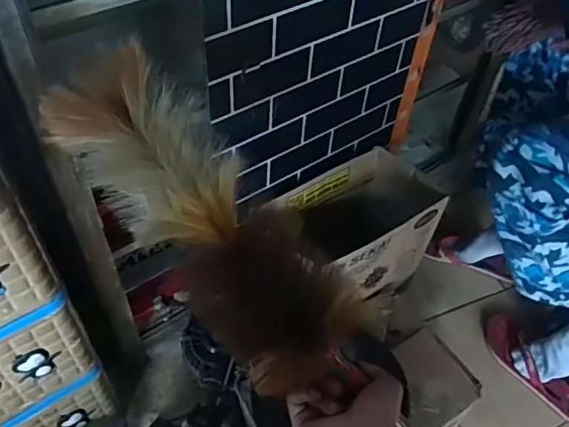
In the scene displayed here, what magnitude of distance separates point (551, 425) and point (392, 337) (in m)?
0.39

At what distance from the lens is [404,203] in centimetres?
110.8

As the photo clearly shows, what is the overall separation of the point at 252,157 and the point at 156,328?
0.44m

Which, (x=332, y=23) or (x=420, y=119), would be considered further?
(x=420, y=119)

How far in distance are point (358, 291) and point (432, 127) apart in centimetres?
72.9

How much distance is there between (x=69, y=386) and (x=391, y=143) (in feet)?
2.79

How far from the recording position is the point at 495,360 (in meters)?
1.18

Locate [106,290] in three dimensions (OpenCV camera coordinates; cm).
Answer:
(-30.1, 13.0, 88.9)

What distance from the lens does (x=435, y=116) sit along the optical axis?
5.055ft

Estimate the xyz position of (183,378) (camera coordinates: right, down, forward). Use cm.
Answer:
(-20.8, 33.8, 108.0)

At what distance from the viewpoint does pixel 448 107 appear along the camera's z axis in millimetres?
1503

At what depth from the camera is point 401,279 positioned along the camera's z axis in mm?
1149

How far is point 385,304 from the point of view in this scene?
1.09 m

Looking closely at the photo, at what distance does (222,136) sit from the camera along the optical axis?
83.0cm

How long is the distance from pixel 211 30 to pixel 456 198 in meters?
1.13

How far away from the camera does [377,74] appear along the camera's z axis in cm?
101.5

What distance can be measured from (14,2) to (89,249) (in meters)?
0.39

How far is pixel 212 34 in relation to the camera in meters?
0.69

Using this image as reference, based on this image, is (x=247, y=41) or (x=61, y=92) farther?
(x=247, y=41)

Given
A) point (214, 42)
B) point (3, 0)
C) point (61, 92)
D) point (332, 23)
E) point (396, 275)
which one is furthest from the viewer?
point (396, 275)

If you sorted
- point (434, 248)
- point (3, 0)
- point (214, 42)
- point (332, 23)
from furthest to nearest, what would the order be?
point (434, 248)
point (332, 23)
point (214, 42)
point (3, 0)

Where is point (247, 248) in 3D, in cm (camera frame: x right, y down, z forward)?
(-3.4, 3.2, 48.4)

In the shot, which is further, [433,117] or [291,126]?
[433,117]
